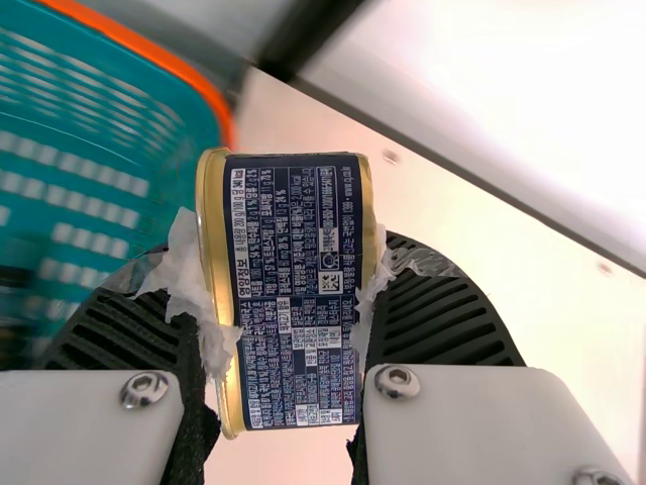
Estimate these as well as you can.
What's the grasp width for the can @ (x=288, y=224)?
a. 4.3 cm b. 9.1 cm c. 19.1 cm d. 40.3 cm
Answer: a
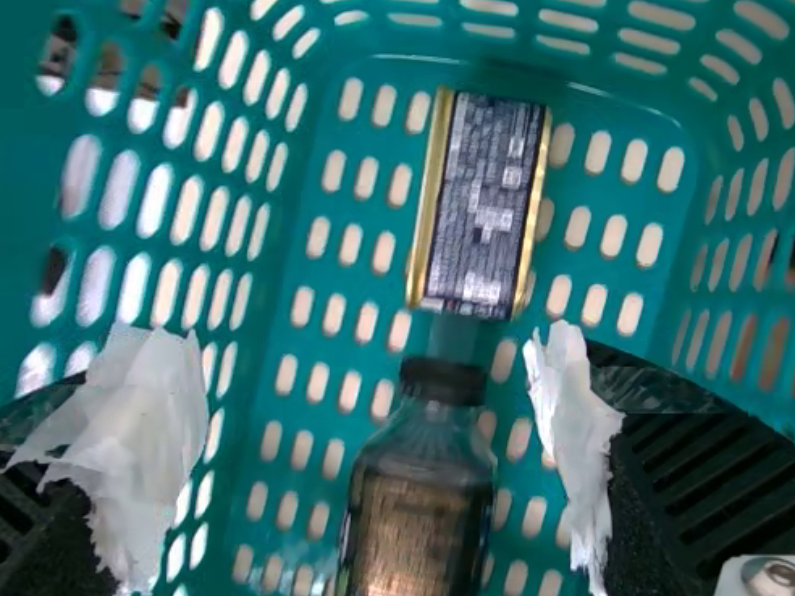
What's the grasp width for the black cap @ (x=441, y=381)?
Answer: 1.8 cm
